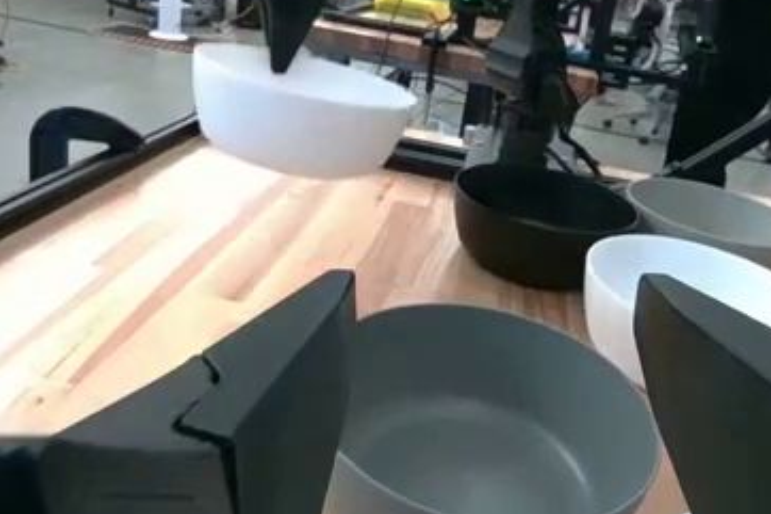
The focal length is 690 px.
[request] Is the grey bowl near <499, 438> less than 9.3 inches from where the fingers end?
A. Yes B. No
[reply] B
